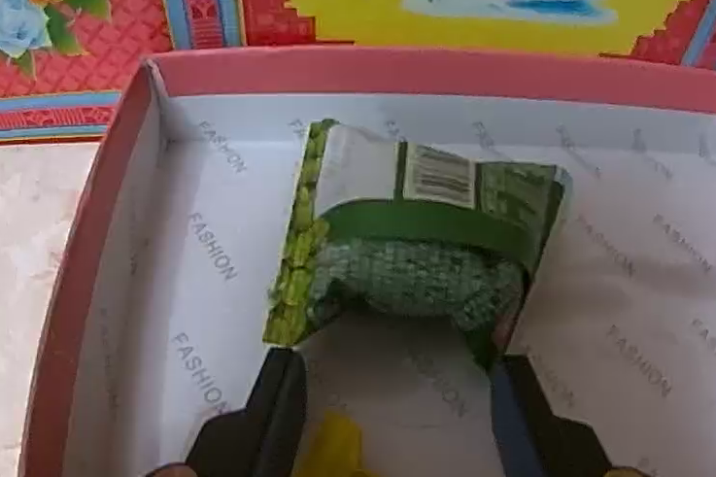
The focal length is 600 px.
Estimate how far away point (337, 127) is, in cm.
14.0
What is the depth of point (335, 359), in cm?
13.4
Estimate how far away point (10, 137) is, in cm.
16.7
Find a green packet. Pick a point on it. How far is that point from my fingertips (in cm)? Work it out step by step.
Where the fingertips would meet: pixel (392, 369), depth ≈ 13.1 cm
Green packet: pixel (409, 229), depth ≈ 11.7 cm
Ahead = object depth − fingertip depth = 11.7 − 13.1 = -1.4 cm
Right of the fingertips ≈ 0.3 cm
Down from the fingertips ≈ -3.2 cm
Total distance = √(ahead² + right² + down²) = √((-1.4)² + 0.3² + (-3.2)²) = 3.5 cm
